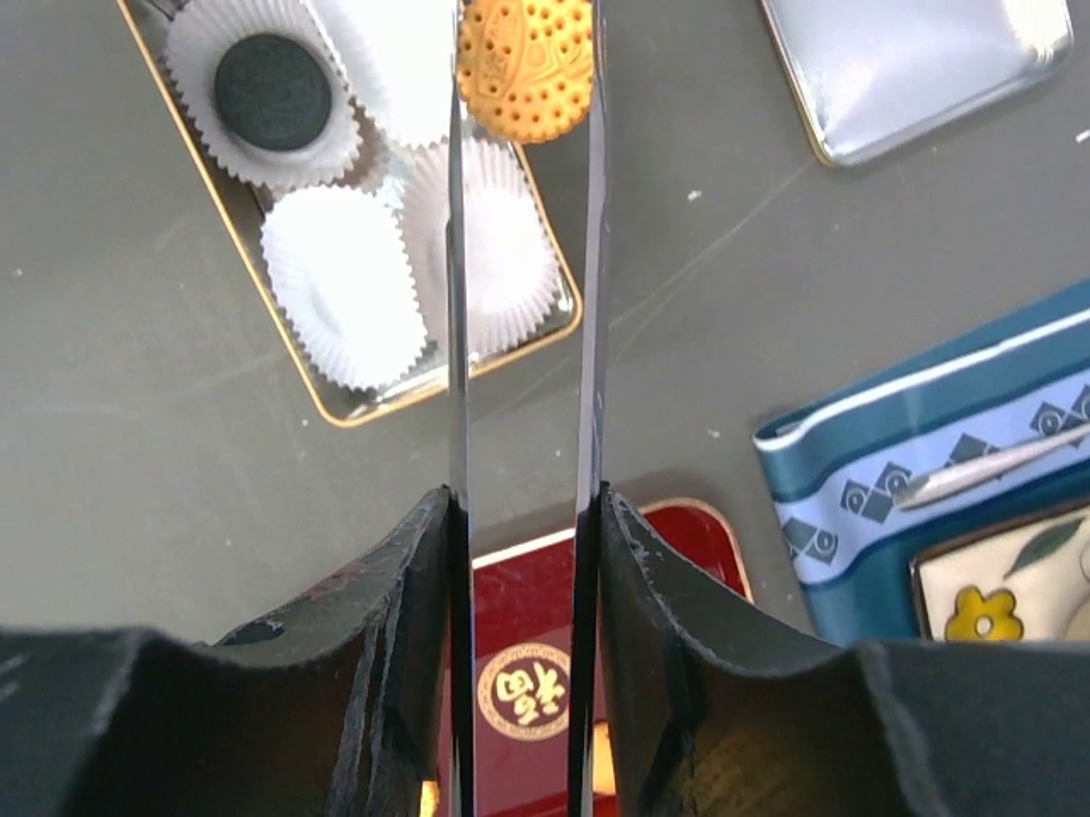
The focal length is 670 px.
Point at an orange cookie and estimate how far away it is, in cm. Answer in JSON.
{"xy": [523, 50], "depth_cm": 19.5}
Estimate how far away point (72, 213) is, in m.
0.295
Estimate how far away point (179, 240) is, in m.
0.299
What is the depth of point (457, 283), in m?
0.287
